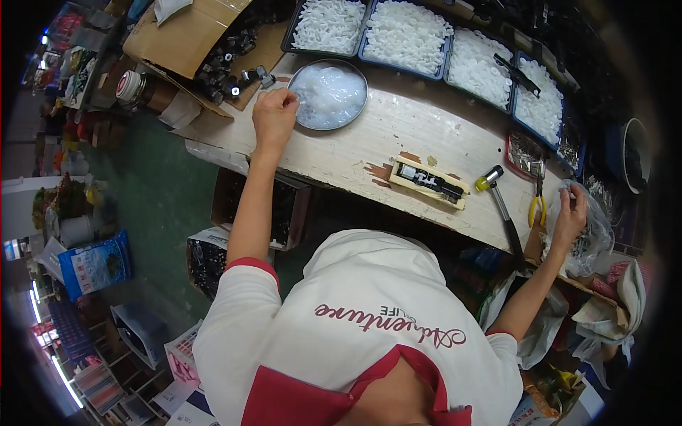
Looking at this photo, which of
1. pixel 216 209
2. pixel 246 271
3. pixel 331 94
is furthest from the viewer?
pixel 216 209

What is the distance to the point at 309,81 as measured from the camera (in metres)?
0.343

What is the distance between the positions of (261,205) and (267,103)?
148 mm

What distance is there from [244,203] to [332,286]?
0.586ft

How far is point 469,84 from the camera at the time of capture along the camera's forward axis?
27.9cm

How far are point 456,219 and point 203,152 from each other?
53.0 cm

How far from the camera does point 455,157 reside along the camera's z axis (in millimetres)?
341

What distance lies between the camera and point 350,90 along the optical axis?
1.104 feet

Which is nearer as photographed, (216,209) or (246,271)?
(246,271)

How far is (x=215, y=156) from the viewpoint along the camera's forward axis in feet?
1.336

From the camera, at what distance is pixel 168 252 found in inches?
49.11

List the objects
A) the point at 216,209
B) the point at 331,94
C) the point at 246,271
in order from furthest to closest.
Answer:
the point at 216,209, the point at 331,94, the point at 246,271

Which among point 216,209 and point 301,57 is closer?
point 301,57

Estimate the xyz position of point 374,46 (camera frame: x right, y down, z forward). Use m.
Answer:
(0.067, -0.268, 0.291)

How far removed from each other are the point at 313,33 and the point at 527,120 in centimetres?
43.3

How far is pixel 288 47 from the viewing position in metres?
0.324

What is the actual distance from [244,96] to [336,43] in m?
0.210

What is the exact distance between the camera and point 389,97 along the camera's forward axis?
35.0cm

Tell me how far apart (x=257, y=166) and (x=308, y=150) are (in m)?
0.115

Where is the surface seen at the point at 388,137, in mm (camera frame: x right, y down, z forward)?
(94, -118, 356)

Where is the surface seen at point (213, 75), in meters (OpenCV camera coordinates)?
(-0.261, -0.282, 0.357)

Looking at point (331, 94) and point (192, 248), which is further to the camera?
point (192, 248)

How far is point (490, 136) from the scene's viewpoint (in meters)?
0.327
